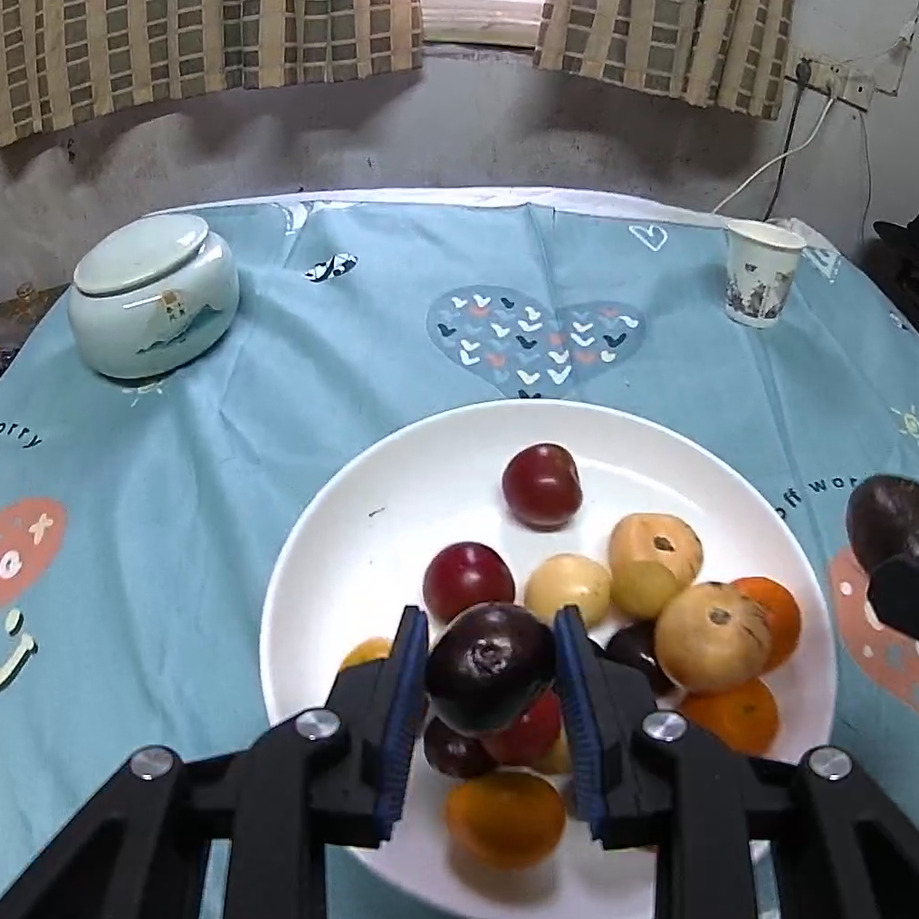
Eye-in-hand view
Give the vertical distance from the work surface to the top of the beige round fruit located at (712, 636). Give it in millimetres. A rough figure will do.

The top of the beige round fruit located at (712, 636) is 65 millimetres above the work surface.

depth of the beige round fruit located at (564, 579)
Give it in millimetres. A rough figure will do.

The camera is separated from the beige round fruit located at (564, 579) by 226 millimetres.

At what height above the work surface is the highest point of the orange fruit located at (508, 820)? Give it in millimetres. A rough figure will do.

The top of the orange fruit located at (508, 820) is 37 millimetres above the work surface.

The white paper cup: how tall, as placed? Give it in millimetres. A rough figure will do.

The white paper cup rises 83 millimetres from the work surface.

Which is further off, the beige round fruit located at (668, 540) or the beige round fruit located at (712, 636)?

From the camera's viewpoint, the farther of the beige round fruit located at (668, 540) and the beige round fruit located at (712, 636) is the beige round fruit located at (668, 540).

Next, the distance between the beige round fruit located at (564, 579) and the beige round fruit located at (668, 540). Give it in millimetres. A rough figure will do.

Taking depth into account, the beige round fruit located at (564, 579) and the beige round fruit located at (668, 540) are 57 millimetres apart.

